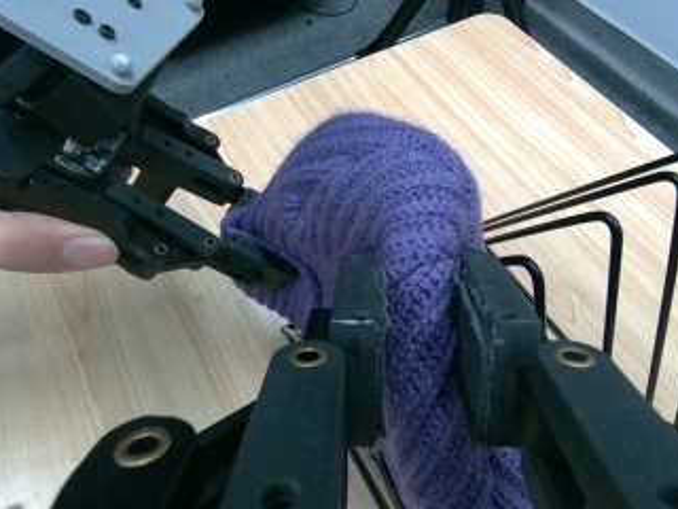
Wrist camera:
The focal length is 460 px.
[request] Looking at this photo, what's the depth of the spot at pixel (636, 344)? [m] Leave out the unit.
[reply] 0.291
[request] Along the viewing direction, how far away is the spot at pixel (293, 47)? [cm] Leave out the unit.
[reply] 145.4
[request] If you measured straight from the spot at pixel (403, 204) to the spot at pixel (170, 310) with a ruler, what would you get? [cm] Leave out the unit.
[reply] 25.7
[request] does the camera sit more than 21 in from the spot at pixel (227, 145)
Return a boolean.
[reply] False
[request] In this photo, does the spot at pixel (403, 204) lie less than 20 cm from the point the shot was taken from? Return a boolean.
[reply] True
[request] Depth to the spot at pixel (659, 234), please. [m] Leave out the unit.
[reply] 0.333
